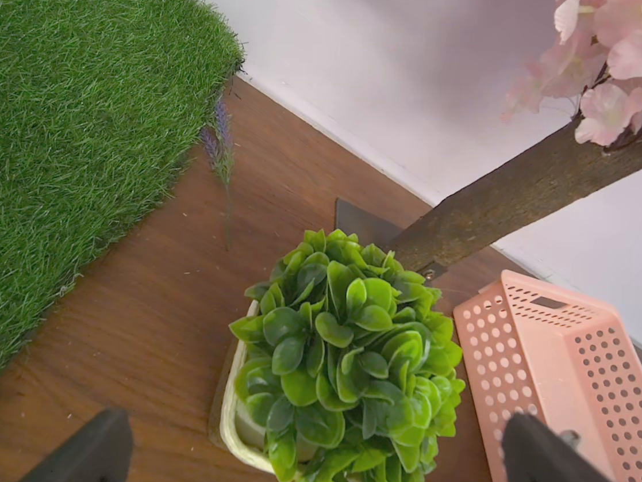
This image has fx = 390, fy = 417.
remaining stroke from the fingertips to the round leafy plant: 2.8 inches
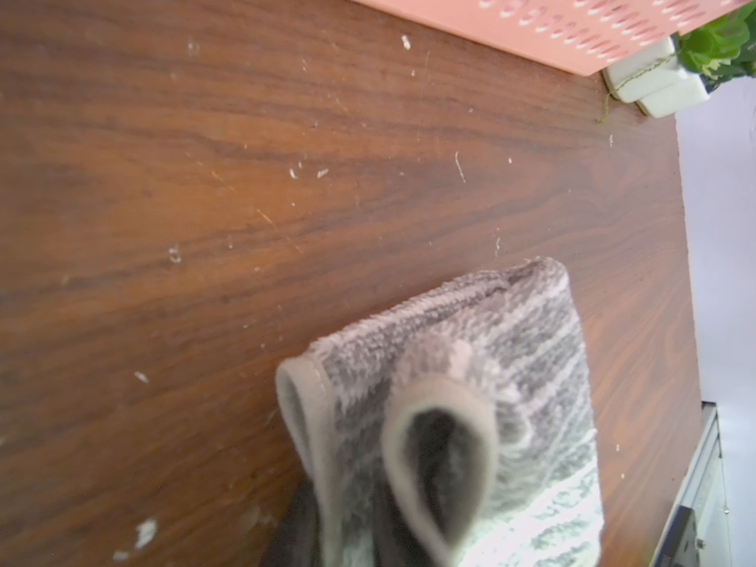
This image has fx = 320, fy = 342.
remaining stroke from the fingertips to the white succulent planter: 8.7 inches
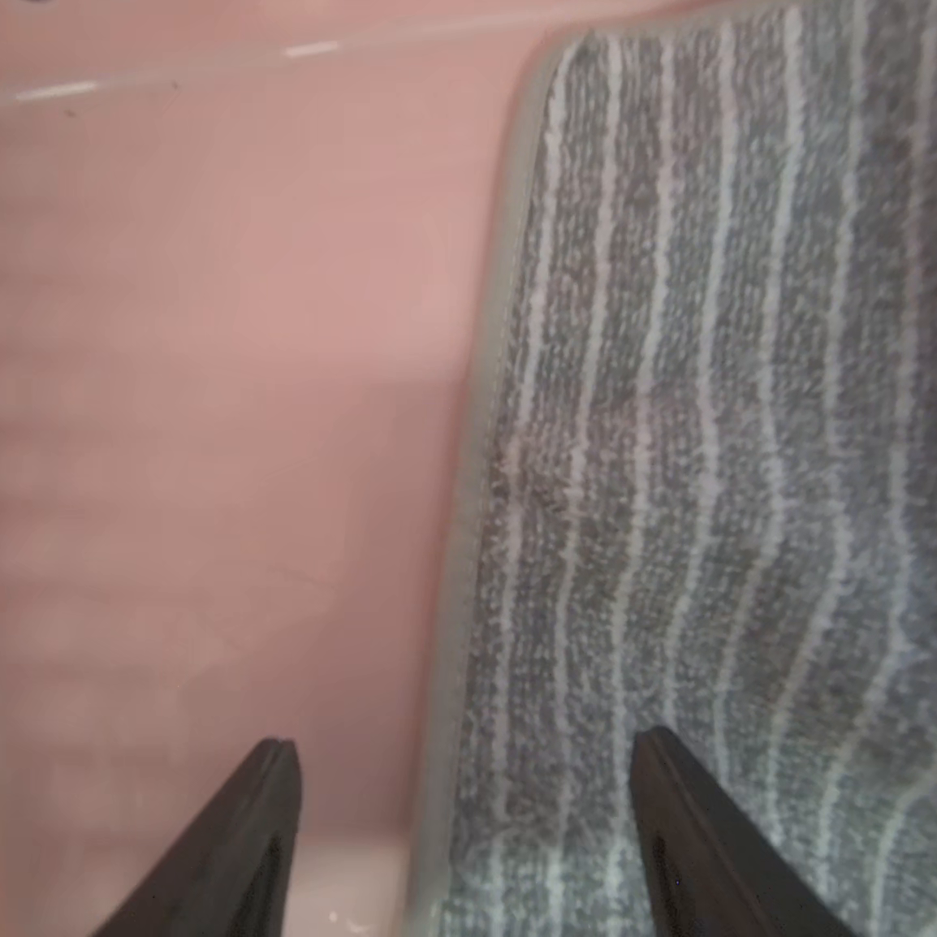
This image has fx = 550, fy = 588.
remaining stroke from the fingertips to the fabric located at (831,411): 1.3 inches
